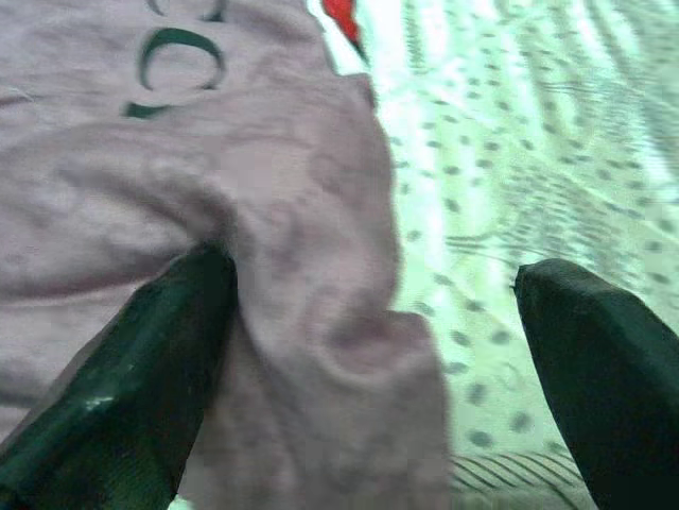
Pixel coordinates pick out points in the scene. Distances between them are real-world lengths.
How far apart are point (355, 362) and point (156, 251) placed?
0.049 metres

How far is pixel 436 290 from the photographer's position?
18.5 cm

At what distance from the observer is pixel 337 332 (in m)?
0.081

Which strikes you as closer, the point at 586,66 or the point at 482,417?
the point at 482,417

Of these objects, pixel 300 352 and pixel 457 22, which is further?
pixel 457 22

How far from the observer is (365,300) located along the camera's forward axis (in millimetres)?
83

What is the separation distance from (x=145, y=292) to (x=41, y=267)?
0.164 feet

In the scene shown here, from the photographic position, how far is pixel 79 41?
0.211 meters

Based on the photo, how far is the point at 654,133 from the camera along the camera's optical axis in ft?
0.834

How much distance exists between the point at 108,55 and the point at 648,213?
27.8cm

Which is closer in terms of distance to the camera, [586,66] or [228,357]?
[228,357]

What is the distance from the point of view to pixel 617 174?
0.233 metres

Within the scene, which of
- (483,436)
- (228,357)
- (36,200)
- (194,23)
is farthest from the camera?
(194,23)

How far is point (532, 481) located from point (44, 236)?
16.6cm

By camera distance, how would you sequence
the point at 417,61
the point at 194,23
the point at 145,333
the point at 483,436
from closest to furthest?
the point at 145,333
the point at 483,436
the point at 194,23
the point at 417,61

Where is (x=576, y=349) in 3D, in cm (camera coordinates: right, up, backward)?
(4.2, -1.7, -7.6)

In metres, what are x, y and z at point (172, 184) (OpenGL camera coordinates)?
(-0.034, 0.014, -0.088)

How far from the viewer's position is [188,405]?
0.239 ft

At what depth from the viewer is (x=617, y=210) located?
0.720 ft

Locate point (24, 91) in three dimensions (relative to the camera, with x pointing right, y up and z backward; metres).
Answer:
(-0.137, 0.070, -0.190)

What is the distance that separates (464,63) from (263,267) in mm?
247

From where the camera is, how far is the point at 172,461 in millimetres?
69

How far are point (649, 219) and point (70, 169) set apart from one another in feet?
0.821
